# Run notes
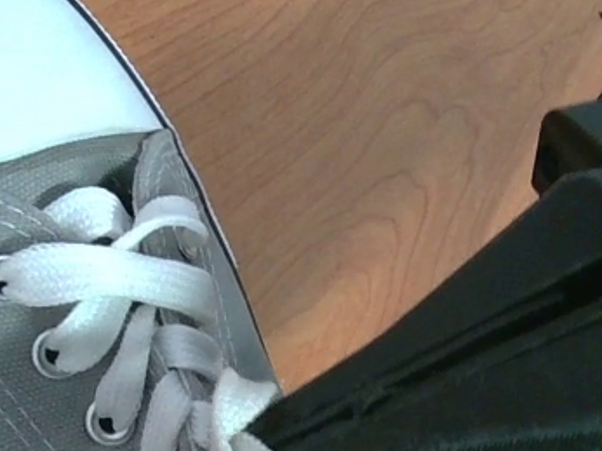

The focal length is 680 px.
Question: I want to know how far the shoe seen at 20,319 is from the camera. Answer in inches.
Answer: roughly 4.7 inches

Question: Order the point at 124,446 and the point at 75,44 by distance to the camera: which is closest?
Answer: the point at 124,446

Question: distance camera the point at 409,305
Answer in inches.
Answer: roughly 10.3 inches

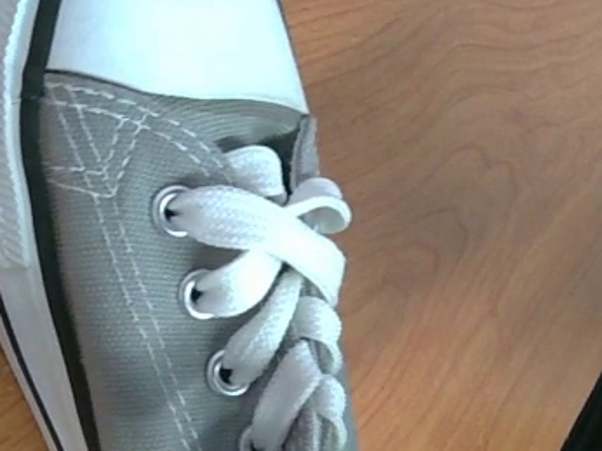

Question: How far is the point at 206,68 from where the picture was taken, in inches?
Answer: roughly 5.3 inches

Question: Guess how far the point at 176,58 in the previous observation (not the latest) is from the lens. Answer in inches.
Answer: roughly 8.8 inches

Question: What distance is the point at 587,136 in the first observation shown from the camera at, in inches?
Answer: roughly 5.0 inches

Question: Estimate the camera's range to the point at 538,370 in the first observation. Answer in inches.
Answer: roughly 3.8 inches

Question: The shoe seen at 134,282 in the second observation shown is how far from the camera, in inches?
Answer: roughly 4.6 inches

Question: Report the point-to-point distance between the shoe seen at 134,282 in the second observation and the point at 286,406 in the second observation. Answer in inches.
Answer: roughly 1.4 inches

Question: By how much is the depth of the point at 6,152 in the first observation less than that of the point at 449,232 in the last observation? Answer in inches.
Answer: 6.5 inches

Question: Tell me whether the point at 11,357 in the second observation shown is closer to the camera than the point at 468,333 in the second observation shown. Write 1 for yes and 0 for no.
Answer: 1

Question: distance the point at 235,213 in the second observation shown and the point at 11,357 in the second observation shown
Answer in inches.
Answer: roughly 2.2 inches

